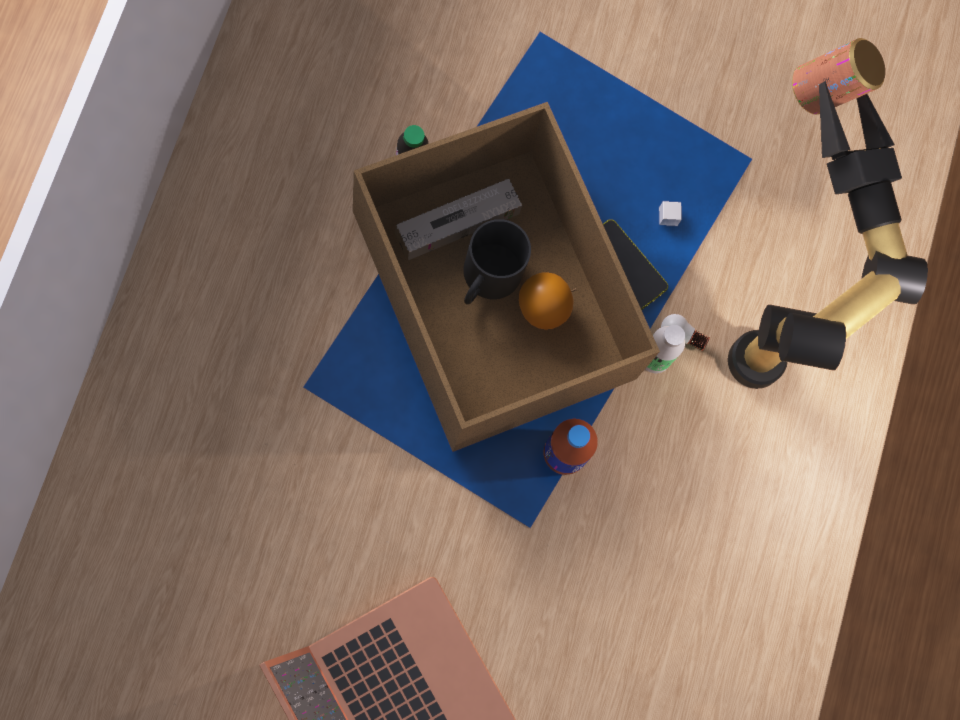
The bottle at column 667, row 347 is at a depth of 2.16 meters.
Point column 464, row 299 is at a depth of 2.20 meters.
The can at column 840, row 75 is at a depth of 2.04 meters.
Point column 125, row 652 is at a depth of 2.09 meters.
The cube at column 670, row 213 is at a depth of 2.30 meters.
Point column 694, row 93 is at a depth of 2.38 meters.
